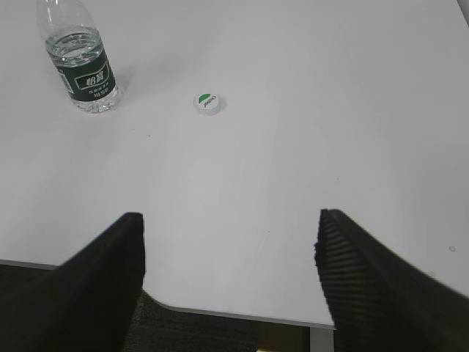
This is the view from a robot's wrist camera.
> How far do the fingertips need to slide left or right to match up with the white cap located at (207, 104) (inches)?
left by 1 inch
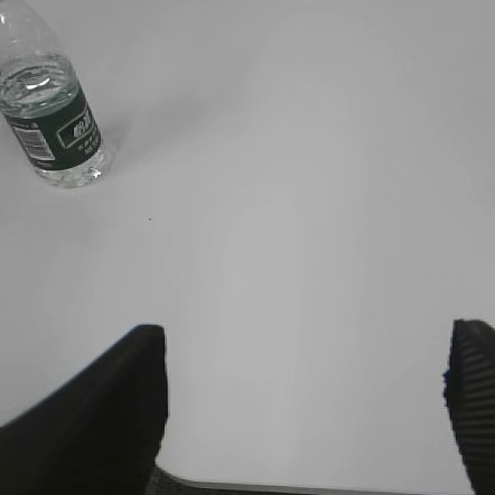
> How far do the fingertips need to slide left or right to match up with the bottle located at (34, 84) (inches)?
left by 7 inches
